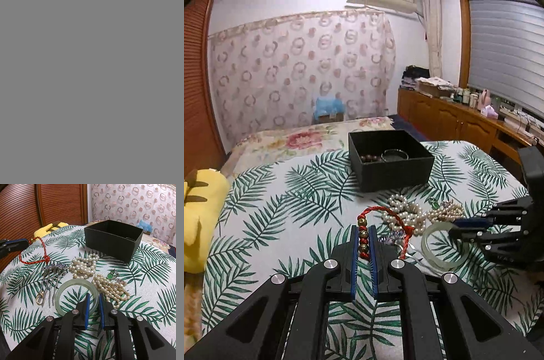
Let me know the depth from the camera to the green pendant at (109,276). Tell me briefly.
6 inches from the camera.

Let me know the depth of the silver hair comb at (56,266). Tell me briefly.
7 inches from the camera.

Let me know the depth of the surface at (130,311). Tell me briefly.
4 inches from the camera.

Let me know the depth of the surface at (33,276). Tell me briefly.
7 inches from the camera.

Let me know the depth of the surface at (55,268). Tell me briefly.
7 inches from the camera.

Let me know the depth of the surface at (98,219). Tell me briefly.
76 inches from the camera.

